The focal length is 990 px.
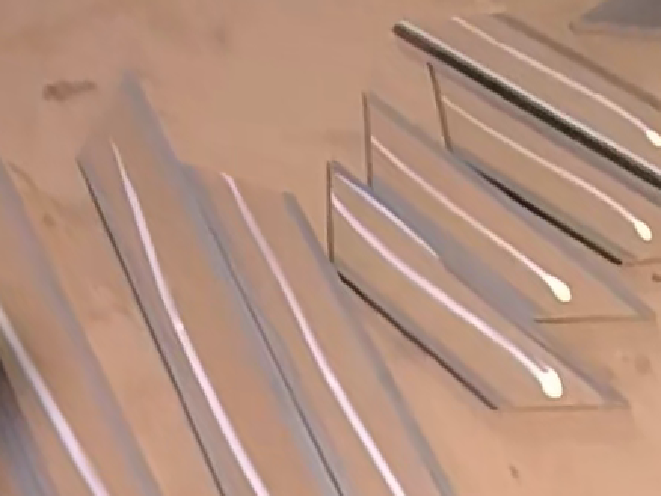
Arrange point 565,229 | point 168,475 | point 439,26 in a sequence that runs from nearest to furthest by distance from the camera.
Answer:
point 168,475 → point 565,229 → point 439,26

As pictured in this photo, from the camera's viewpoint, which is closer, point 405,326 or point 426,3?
point 405,326

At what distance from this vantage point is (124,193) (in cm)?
51.6

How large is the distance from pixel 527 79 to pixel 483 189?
0.072 metres

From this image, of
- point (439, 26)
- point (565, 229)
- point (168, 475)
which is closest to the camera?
point (168, 475)

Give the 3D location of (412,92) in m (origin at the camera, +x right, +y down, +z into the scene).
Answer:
(0.045, -0.085, 0.541)

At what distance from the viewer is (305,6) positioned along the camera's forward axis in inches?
22.95

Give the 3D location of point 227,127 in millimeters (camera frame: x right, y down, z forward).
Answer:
(-55, -65, 539)

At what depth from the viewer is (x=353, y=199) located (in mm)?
510

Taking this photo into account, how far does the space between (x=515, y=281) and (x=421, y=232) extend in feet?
0.174

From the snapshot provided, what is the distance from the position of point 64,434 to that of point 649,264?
0.296 metres

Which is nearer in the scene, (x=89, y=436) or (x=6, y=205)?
(x=89, y=436)

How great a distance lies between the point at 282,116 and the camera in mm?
540

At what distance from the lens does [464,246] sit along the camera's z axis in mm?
500

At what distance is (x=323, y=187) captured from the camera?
1.694 feet

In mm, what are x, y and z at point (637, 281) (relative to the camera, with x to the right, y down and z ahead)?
(156, 17, 496)

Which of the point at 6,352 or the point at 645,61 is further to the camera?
the point at 645,61

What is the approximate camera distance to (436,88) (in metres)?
0.544

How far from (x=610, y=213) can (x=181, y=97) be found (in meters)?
0.240

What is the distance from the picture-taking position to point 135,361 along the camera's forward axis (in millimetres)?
480

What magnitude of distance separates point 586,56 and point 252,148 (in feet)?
0.633

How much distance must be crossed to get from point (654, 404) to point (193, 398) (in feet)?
0.721

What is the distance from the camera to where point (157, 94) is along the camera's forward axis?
21.75 inches
